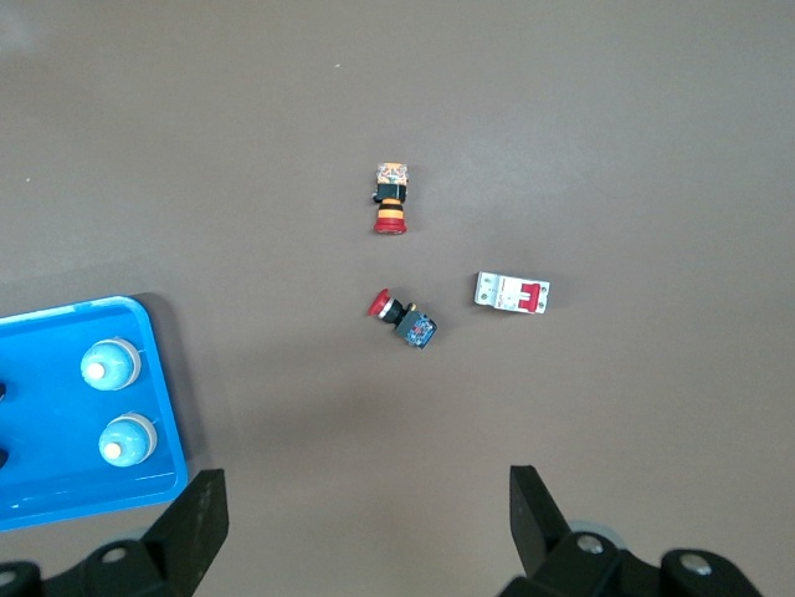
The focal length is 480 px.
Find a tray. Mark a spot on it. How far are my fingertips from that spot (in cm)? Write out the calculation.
Where the fingertips would meet: at (368, 475), depth ≈ 16.4 cm
Tray: at (56, 478), depth ≈ 62.2 cm
Forward = object depth - fingertip depth = 62.2 - 16.4 = 45.8 cm
Right of the fingertips ≈ -43.8 cm
Down from the fingertips ≈ 17.2 cm
Straight-line distance = √(forward² + right² + down²) = √(45.8² + (-43.8)² + 17.2²) = 65.7 cm
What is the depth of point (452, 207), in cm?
57.2
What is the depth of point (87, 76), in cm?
56.9
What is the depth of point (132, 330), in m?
0.59
